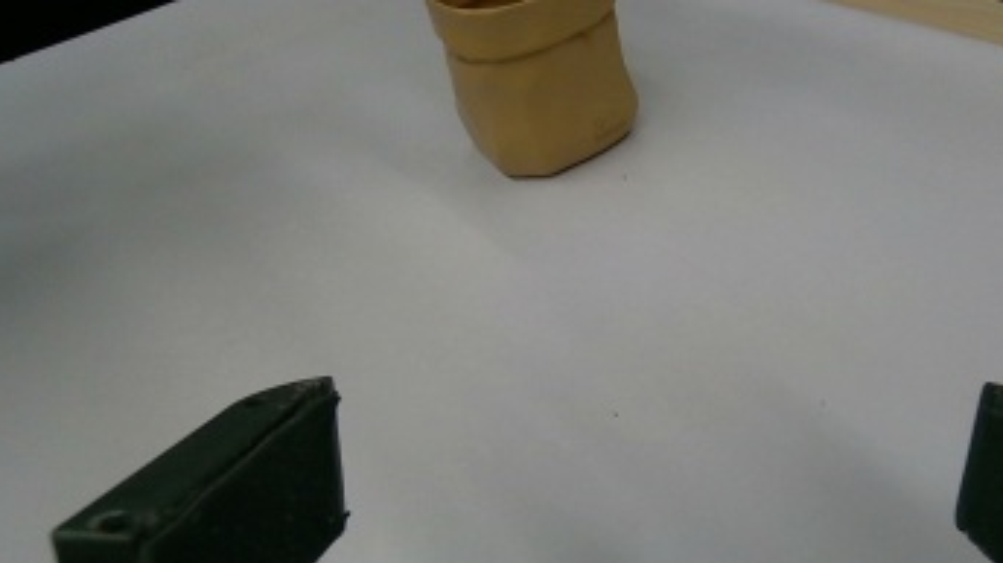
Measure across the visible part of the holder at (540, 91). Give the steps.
Physical span ≈ 8.0 cm
Edges: (453, 88), (634, 88)
Span in pixels = 634 - 453 = 181 px
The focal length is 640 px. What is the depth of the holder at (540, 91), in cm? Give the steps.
Distance from the camera = focal length × physical span / span in pixels = 640 × 8.0 / 181 = 28.3 cm
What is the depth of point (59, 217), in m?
0.335
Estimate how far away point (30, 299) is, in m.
0.293
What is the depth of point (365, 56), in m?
0.403
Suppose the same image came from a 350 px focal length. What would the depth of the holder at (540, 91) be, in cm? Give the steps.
Distance from the camera = focal length × physical span / span in pixels = 350 × 8.0 / 181 = 15.5 cm
